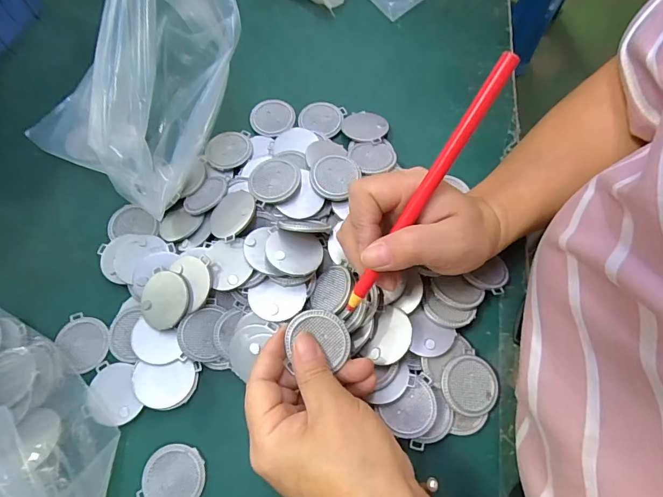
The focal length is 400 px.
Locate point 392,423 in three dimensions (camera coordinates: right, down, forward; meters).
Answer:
(0.040, 0.114, 0.259)

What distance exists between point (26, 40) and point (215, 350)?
37.9 centimetres

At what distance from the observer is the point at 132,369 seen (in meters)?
0.281

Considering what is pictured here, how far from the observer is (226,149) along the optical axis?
13.74 inches

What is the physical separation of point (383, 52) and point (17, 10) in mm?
360

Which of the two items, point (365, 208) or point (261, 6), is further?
point (261, 6)

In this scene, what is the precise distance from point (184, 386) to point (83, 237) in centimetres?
15.7

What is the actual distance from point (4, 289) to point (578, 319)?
399mm

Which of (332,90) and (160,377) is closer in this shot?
(160,377)

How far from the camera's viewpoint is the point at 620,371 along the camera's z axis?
0.175 metres

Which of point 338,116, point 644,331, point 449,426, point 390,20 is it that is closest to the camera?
point 644,331

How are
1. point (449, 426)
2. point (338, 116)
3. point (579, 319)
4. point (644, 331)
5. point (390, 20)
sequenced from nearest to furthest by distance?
point (644, 331) < point (579, 319) < point (449, 426) < point (338, 116) < point (390, 20)

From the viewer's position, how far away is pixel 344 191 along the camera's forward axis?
1.009 ft

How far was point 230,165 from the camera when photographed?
13.47 inches

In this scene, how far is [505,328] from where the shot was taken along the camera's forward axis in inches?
11.75

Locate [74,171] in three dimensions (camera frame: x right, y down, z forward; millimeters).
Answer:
(-223, -67, 344)

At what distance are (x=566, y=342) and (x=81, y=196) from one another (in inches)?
14.67

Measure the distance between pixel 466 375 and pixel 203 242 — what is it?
21.5 centimetres

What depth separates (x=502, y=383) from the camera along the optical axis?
286 mm

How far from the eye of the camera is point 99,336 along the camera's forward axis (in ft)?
0.973

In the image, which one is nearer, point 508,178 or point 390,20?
point 508,178

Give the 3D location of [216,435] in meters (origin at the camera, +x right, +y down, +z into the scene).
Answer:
(-0.080, 0.131, 0.278)

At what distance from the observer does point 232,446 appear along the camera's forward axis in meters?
0.279
